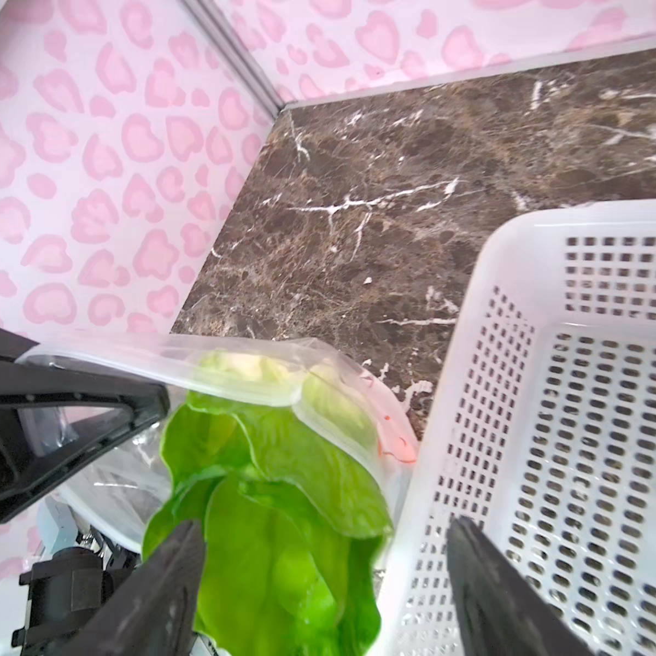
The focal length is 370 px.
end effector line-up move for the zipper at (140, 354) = Left: 7.8 cm / up: 0.5 cm
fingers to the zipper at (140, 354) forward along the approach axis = 8.0 cm
